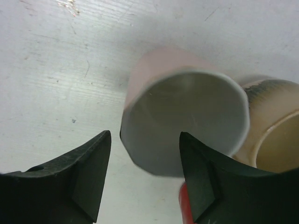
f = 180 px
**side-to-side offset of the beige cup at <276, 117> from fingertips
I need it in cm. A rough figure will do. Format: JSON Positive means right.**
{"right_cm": 11}

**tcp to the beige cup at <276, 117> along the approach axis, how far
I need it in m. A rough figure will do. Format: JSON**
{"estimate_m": 0.01}

